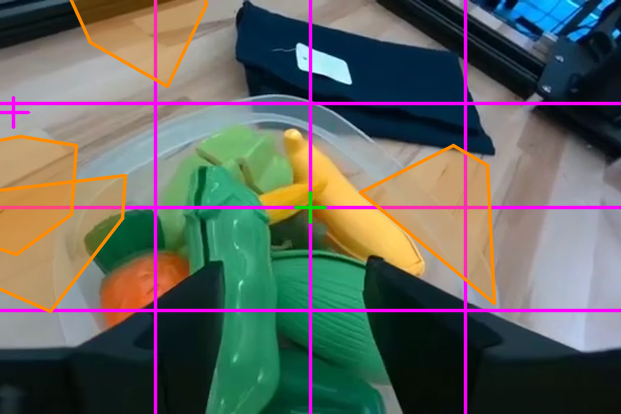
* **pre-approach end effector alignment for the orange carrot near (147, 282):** 5.1cm left, then 1.5cm down
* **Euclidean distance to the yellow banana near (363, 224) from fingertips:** 9.0cm
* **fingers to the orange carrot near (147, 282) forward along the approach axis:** 2.2cm
